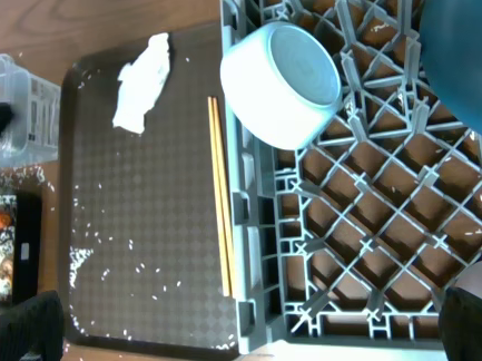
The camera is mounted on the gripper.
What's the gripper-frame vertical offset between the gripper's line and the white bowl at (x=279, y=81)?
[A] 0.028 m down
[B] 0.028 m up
B
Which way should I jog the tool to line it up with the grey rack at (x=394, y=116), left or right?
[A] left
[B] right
B
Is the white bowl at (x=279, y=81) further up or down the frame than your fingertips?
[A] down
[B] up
B
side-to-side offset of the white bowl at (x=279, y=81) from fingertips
0.018 m to the right.
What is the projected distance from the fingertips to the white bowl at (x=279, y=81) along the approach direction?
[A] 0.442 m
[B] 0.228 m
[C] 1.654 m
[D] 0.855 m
B
